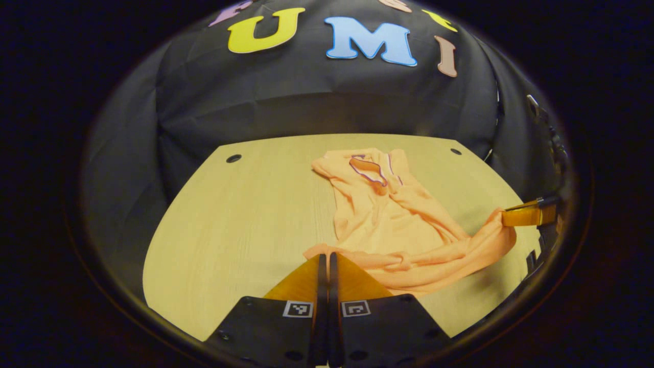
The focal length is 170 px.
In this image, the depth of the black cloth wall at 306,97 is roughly 52.1 cm.
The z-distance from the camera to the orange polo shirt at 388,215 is 27.9 cm.
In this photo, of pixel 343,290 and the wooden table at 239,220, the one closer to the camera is pixel 343,290.
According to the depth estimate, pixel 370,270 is 18.7 cm from the camera.
